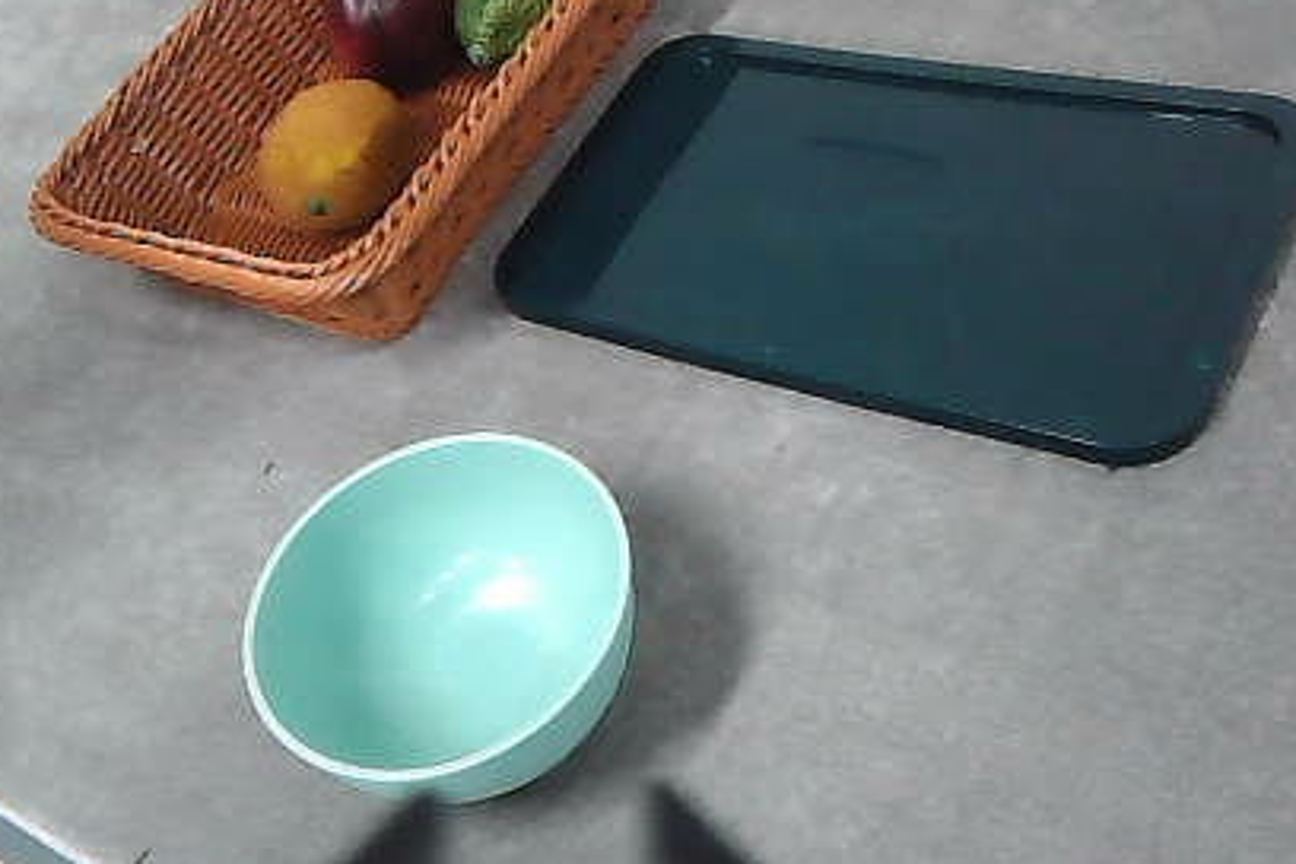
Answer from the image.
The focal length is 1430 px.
- Find the distance between the mint-green bowl and the camera. I need it in centimetres.
- Seen from the camera, the mint-green bowl lies at a depth of 46.5 cm.
- How much does the plate measure along its longest side, in centimetres?
- Lengthwise, the plate comes in at around 26.8 cm.
- Which is closer: the plate, the basket?
- Of the basket and the plate, the one nearer the lens is the plate.
